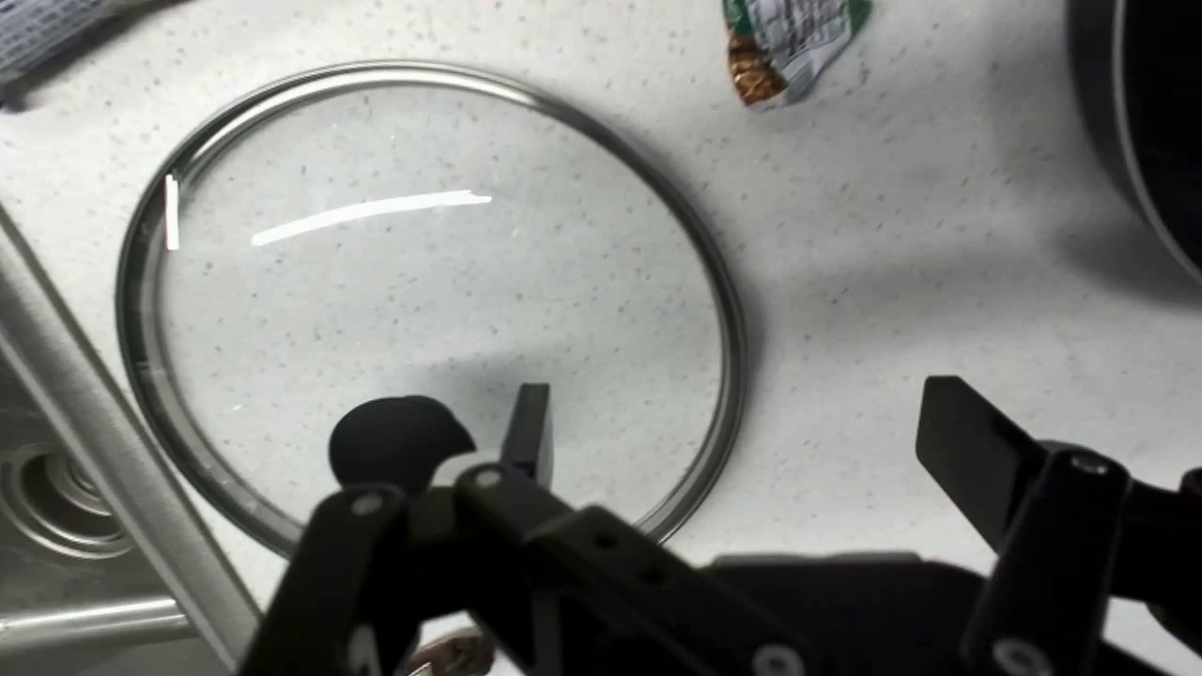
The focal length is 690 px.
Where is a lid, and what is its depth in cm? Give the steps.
Position in the image: (407, 238)
Opposite edges: (119, 314), (733, 291)
Size in pixels = sqrt((733 - 119)^2 + (314 - 291)^2) = 614 px
True size: about 26.9 cm
Depth = focal length * true size / size in pixels = 690 * 26.9 / 614 = 30.2 cm
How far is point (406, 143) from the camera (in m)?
0.271
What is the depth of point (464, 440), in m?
0.258
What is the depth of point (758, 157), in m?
0.271
